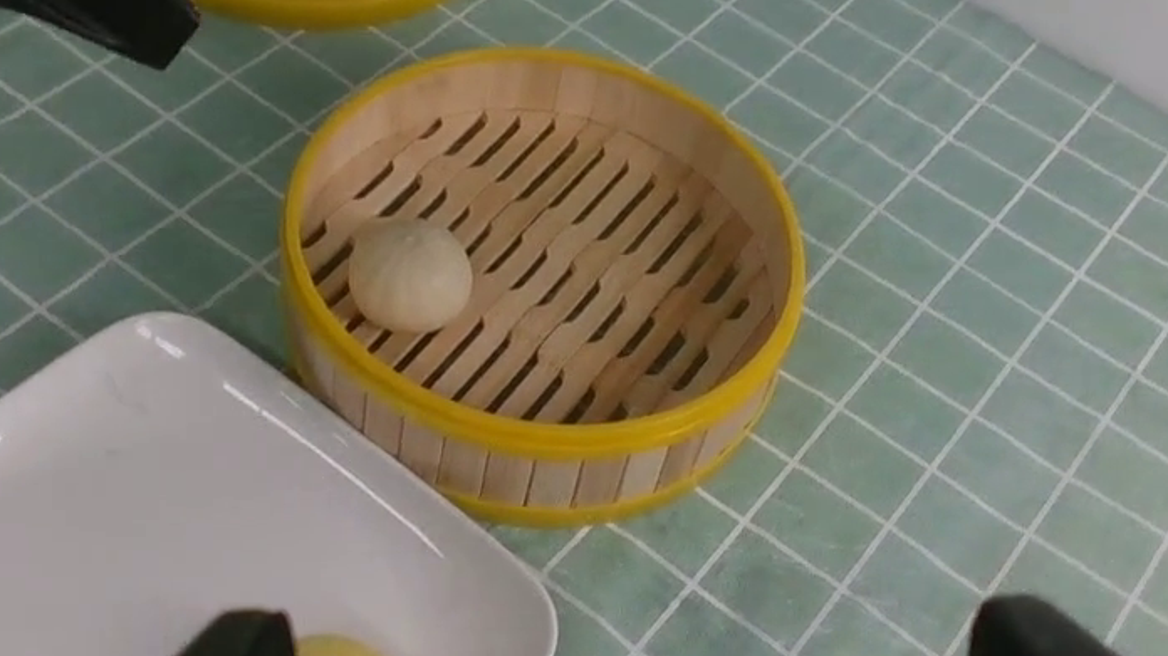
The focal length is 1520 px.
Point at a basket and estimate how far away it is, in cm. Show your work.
Position in the image: (569, 406)
Opposite edges: (326, 125), (753, 425)
Size in pixels = sqrt((753 - 326)^2 + (425 - 125)^2) = 522 px
Actual size: about 22.7 cm
Depth = focal length * actual size / size in pixels = 1520 * 22.7 / 522 = 66.1 cm
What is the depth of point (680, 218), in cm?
71.0
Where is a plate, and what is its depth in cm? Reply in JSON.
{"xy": [158, 494], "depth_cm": 60.7}
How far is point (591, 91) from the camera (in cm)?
72.3
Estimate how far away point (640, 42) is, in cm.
82.1
